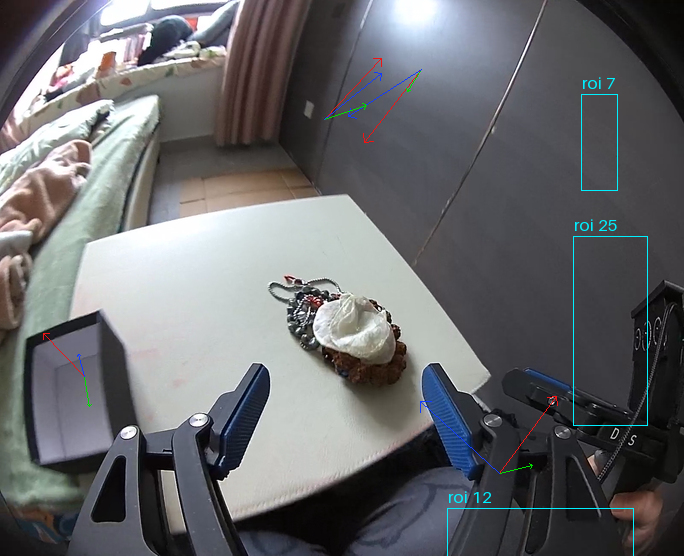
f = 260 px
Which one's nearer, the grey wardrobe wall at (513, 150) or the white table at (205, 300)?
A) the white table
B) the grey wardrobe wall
A
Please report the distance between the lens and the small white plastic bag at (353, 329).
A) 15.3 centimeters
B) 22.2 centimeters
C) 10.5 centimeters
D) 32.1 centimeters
B
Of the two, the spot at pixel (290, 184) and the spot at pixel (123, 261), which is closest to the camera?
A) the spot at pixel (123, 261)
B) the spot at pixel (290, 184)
A
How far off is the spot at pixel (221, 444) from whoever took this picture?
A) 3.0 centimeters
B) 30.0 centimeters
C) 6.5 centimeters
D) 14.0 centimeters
C
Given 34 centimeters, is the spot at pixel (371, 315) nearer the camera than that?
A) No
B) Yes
B
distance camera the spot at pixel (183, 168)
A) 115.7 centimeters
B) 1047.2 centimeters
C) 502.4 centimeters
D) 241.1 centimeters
A
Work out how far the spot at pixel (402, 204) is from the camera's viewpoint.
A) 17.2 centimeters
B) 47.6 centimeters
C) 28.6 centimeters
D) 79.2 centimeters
D
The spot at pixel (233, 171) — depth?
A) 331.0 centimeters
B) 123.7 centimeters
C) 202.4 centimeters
B
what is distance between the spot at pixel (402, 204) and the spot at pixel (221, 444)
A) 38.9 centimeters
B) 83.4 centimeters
B
